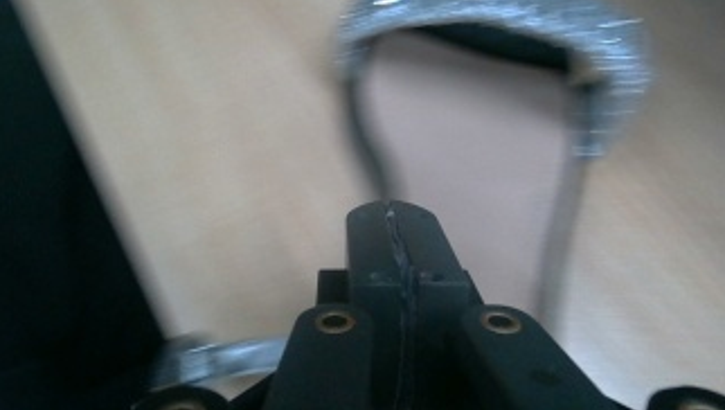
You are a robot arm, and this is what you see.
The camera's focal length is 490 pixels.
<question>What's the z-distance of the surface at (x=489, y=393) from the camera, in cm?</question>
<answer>6.0 cm</answer>
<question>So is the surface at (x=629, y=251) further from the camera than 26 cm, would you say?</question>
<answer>no</answer>
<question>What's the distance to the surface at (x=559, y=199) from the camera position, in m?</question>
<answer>0.179 m</answer>
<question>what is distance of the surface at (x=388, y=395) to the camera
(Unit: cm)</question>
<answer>8.1 cm</answer>
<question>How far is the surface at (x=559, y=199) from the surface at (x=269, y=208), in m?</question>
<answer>0.105 m</answer>
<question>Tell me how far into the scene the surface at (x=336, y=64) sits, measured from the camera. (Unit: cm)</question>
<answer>20.1 cm</answer>
